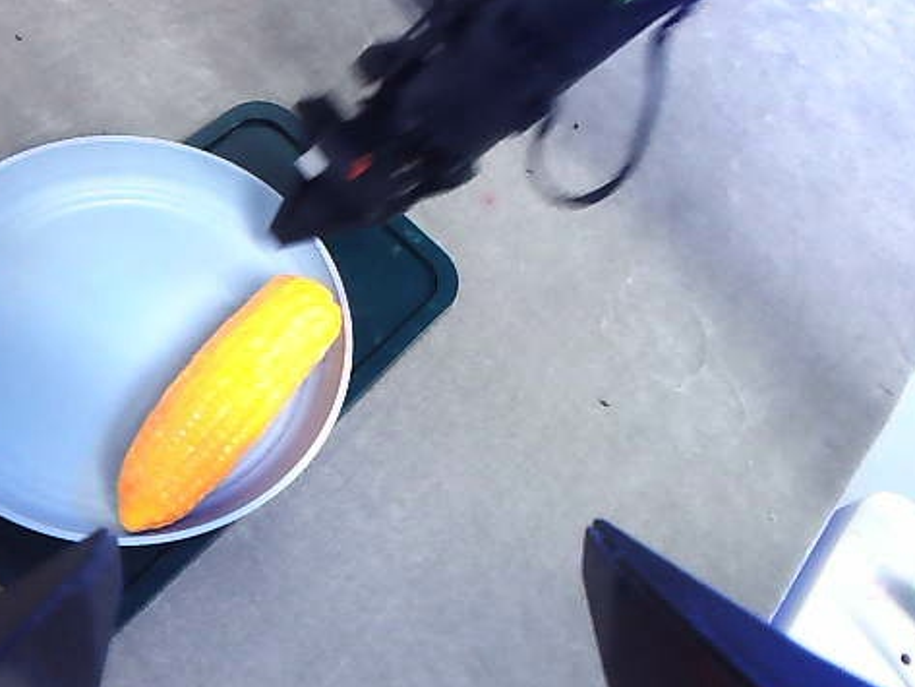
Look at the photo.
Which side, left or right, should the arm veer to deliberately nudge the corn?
left
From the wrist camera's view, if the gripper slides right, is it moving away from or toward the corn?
away from
